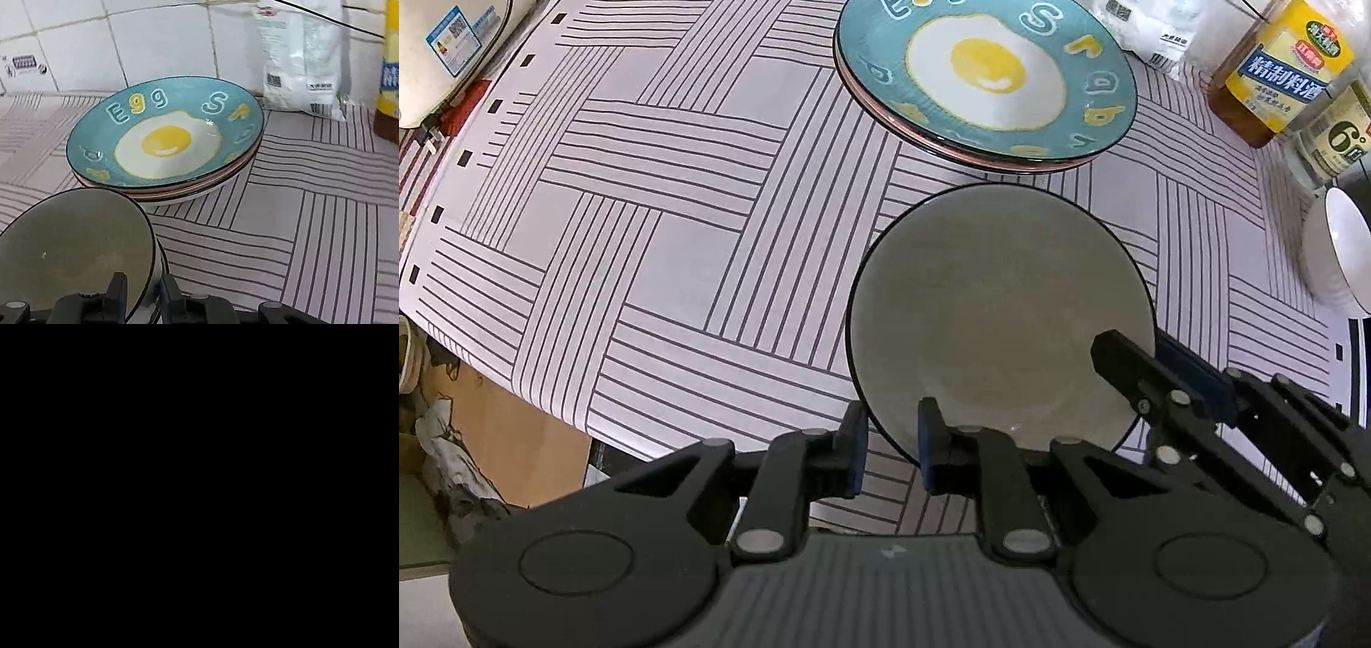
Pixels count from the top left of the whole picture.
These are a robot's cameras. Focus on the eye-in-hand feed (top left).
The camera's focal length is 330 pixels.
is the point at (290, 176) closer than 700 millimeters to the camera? Yes.
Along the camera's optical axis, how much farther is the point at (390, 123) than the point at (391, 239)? 80 millimeters.
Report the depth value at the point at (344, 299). 217 millimeters.
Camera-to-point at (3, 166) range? 406 millimeters.
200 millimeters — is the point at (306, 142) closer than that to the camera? No.
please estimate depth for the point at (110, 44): 471 millimeters.
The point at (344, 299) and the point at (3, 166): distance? 436 millimeters.
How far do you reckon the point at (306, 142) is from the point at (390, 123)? 105 millimeters.
